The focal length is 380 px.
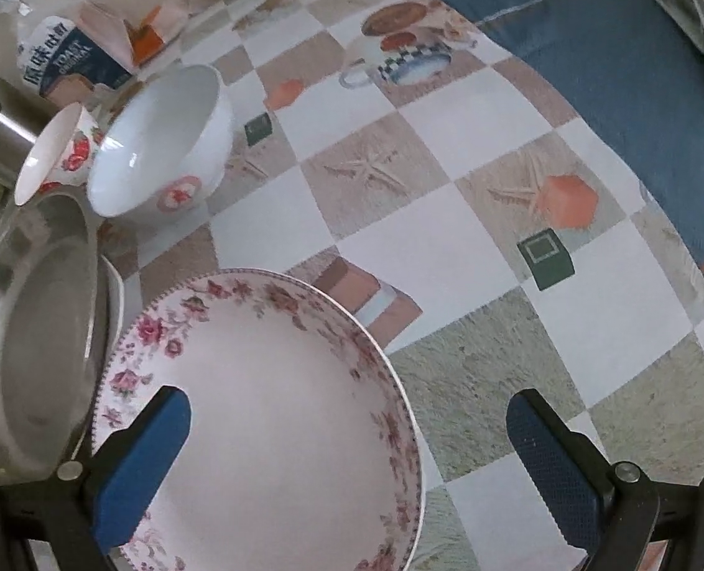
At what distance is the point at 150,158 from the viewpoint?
0.230 metres

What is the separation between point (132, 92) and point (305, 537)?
45.0 centimetres

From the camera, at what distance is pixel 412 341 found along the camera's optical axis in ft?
0.539

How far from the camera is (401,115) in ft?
0.671

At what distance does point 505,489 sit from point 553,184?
0.462ft

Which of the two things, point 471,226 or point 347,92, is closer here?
point 471,226

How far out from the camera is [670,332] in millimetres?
125

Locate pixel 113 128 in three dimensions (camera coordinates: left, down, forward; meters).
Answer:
(0.171, -0.113, 0.218)

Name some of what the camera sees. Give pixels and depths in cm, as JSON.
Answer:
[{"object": "flowered plate", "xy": [270, 449], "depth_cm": 16.3}, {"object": "steel plate", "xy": [34, 325], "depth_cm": 22.4}]

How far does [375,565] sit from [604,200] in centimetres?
19.1

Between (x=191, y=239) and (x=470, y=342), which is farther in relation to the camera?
(x=191, y=239)

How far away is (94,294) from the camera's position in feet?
0.527

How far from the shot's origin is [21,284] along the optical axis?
245 mm

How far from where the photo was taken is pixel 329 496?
5.78 inches

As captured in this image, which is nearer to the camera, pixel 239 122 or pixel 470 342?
pixel 470 342

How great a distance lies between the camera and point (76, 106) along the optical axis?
26.1cm

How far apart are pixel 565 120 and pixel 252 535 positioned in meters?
0.267

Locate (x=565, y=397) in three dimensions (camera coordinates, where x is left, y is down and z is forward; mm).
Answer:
(-88, 47, 135)
